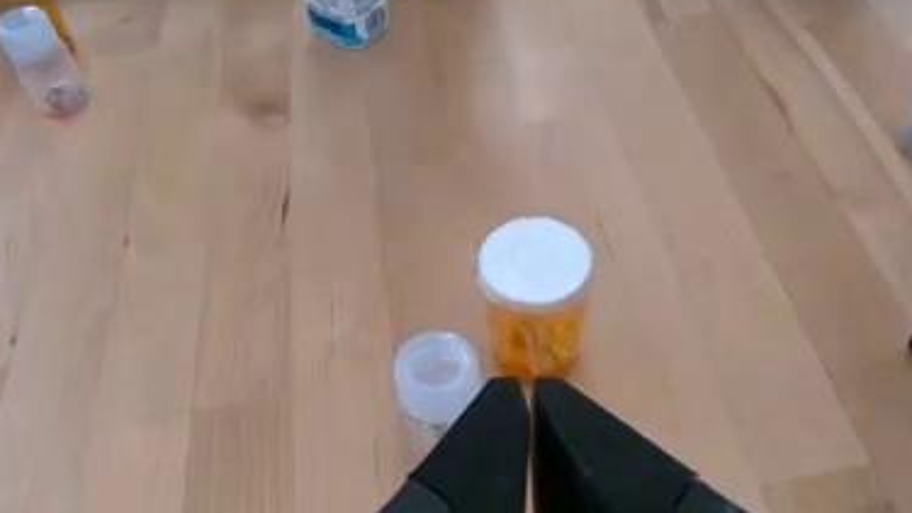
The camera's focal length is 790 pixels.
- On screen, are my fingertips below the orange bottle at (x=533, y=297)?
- Yes.
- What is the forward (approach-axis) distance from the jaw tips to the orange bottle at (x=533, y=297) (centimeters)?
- The orange bottle at (x=533, y=297) is 18.5 cm ahead.
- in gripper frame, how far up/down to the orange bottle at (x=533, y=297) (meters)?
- Move 0.055 m down.
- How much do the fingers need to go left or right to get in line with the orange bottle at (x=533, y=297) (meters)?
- Approximately 0.023 m right.
